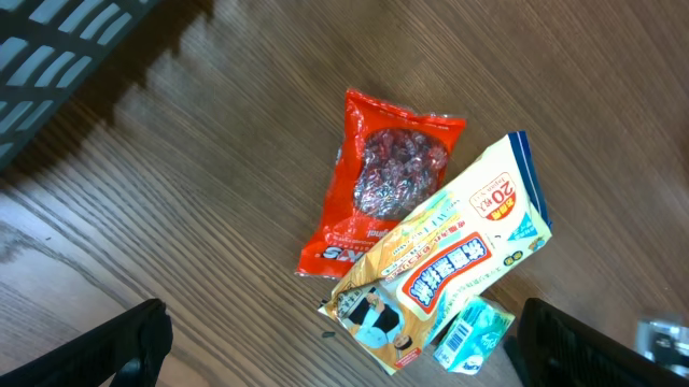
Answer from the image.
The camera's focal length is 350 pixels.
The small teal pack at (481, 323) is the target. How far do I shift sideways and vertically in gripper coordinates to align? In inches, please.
right: 4.8, then down: 6.5
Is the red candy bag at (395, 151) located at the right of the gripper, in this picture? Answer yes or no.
Yes
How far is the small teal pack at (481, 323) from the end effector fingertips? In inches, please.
10.1
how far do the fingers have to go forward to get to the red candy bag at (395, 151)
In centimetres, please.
19.3
